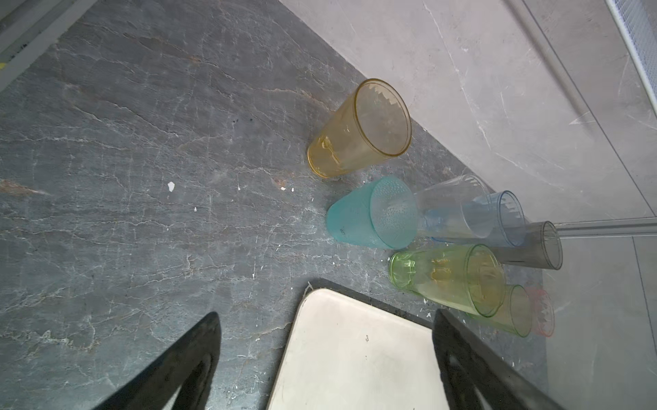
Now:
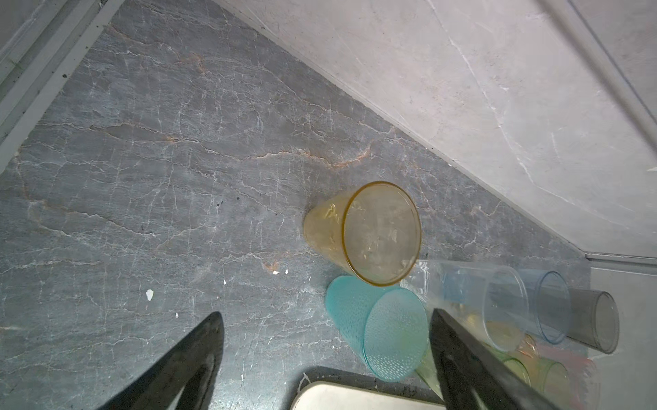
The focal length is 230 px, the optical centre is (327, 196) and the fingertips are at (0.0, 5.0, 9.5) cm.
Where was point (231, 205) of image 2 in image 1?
[245, 124]
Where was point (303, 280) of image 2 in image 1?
[306, 199]
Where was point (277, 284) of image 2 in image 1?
[284, 199]
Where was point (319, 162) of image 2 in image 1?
[319, 104]
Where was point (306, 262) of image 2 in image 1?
[309, 185]
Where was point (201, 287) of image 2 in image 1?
[217, 188]
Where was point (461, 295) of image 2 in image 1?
[442, 209]
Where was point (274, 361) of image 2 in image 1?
[282, 267]
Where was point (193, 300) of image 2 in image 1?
[211, 199]
